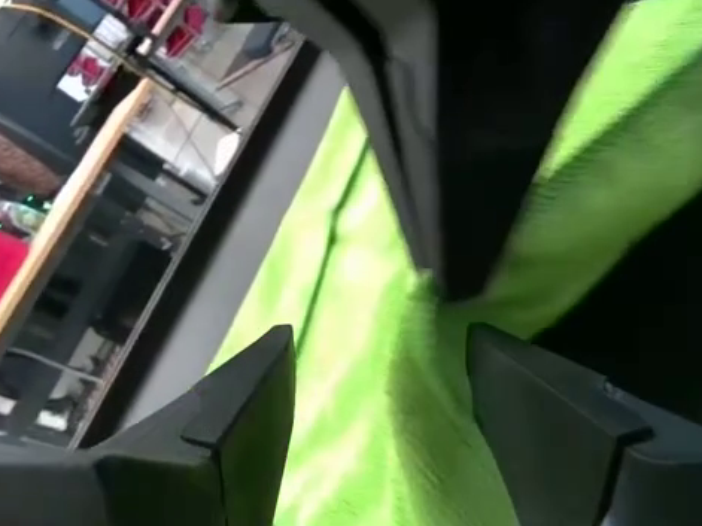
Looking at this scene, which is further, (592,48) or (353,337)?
(353,337)

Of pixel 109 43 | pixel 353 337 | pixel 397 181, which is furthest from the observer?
pixel 109 43

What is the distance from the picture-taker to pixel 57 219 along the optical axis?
1.773 meters

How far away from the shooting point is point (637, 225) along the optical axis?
5.75 inches

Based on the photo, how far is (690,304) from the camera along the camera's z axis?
142 mm

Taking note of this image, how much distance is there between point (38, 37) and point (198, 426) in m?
3.307

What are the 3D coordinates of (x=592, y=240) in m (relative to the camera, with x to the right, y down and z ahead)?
(0.070, -0.006, 0.142)

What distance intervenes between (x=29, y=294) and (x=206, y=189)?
4.787ft

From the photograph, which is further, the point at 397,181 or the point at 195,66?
the point at 195,66

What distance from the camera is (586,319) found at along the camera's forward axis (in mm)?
163

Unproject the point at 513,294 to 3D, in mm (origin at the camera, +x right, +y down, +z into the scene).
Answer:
(46, 9, 138)

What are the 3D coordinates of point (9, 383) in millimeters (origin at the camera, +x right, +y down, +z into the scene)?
(-1663, 588, 2263)

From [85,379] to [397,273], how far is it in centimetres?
269.9

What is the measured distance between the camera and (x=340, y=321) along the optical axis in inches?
10.13

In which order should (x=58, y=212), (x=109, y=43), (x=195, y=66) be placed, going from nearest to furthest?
1. (x=58, y=212)
2. (x=109, y=43)
3. (x=195, y=66)

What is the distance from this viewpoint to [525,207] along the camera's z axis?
0.352 feet

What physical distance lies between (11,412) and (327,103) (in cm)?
261.8

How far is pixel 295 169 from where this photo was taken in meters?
0.410

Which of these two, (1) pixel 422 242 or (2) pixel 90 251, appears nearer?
(1) pixel 422 242

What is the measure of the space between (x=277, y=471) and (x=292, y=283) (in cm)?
21.1

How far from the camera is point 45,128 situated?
2780 mm

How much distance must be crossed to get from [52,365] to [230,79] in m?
2.272

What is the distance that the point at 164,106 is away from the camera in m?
3.111
